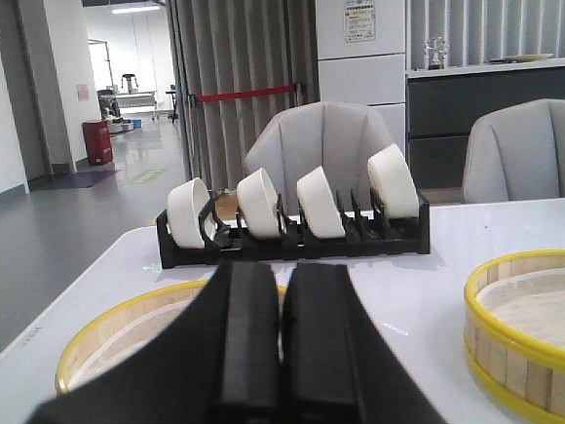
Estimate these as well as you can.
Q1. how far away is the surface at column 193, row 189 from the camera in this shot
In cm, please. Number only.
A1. 73.7

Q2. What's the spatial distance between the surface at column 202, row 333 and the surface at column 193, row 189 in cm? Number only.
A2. 66.5

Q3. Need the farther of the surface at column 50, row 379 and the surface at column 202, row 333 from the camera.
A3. surface at column 50, row 379

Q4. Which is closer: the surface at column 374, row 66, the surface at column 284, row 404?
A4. surface at column 284, row 404

